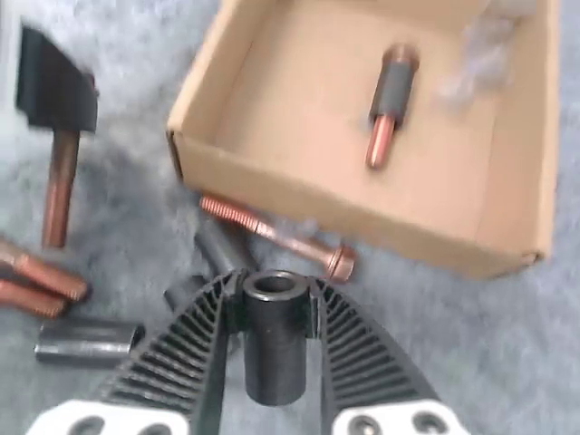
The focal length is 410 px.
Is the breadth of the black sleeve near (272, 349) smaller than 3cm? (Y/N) Y
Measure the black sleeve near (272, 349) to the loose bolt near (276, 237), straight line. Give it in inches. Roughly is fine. 3in
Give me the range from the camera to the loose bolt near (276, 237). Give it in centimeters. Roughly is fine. 18cm
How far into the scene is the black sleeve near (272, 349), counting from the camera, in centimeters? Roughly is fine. 12cm
